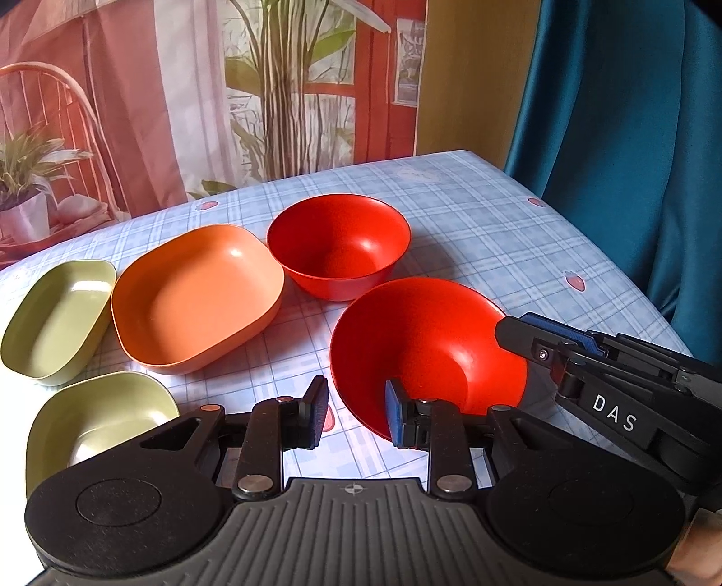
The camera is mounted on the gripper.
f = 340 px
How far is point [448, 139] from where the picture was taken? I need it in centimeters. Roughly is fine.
~54 centimeters
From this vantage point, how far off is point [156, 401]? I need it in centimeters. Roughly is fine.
~20 centimeters
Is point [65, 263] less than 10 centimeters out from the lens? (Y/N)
N
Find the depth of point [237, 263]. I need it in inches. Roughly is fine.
~12 inches
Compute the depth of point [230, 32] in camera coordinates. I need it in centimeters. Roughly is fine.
~32 centimeters
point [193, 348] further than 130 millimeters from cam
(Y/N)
Y
